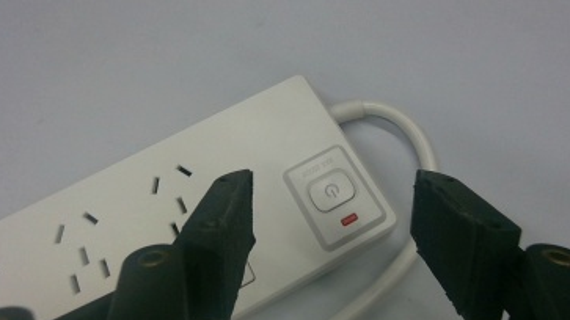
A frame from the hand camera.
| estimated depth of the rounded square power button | 13.9 cm |
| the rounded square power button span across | 1.7 cm |
